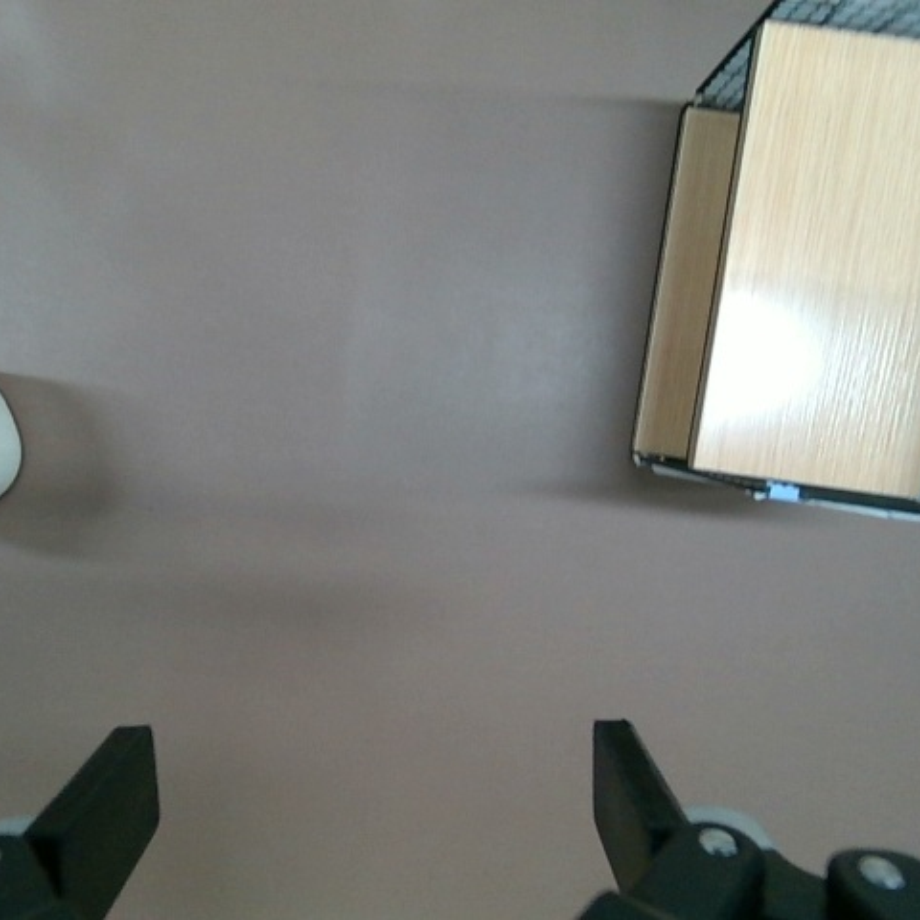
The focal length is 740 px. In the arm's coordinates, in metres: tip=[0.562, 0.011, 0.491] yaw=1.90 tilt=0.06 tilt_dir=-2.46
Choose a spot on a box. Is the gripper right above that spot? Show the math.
Box: pixel (832, 252)
Where the gripper would land: (433, 483)
Gap right in the picture ≈ 0.260 m
Gap up in the picture ≈ 0.160 m
Picture right, in the arm's axes = (cos(yaw), sin(yaw)) = (cos(1.90), sin(1.90)) = (-0.323, 0.946)
Picture up, in the arm's axes = (-sin(yaw), cos(yaw)) = (-0.946, -0.323)
Move = gap right · picture right + gap up · picture up = 0.260 · (-0.323, 0.946) + 0.160 · (-0.946, -0.323) = (-0.235, 0.194) m
Target = tip + move = (0.562, 0.011) + (-0.235, 0.194) = (0.327, 0.205) m
Length of the move = √((-0.235)² + 0.194²) = 0.305 m
Lined up (within 0.02 m)? 0.305 ≥ 0.02, so no
